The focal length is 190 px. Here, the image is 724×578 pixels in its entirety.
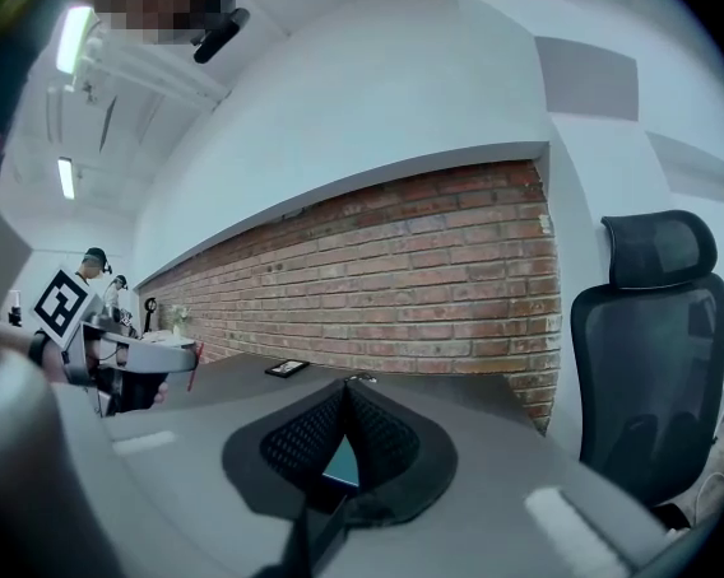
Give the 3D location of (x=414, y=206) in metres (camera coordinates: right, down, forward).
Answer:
(0.179, -0.274, 0.605)

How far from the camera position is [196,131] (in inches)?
44.36

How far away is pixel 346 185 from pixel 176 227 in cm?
155.8

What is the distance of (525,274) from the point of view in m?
0.485

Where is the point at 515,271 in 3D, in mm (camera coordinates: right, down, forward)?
(461, -49, 496)

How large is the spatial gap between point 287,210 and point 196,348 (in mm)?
1381

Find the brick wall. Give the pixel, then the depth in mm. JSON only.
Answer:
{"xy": [421, 281], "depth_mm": 604}

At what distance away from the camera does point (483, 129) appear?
391mm

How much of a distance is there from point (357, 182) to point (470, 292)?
0.502m

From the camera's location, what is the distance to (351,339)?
2.280ft

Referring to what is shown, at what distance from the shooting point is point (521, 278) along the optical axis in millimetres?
489

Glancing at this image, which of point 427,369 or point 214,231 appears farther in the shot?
point 214,231

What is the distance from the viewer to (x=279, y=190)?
2.151 feet

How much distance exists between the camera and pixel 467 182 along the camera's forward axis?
1.763 feet

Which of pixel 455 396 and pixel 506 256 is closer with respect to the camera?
pixel 455 396

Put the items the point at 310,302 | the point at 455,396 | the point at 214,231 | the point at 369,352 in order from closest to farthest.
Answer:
1. the point at 455,396
2. the point at 369,352
3. the point at 310,302
4. the point at 214,231

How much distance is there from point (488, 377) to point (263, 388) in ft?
2.348

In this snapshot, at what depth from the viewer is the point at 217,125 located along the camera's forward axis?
94.2cm
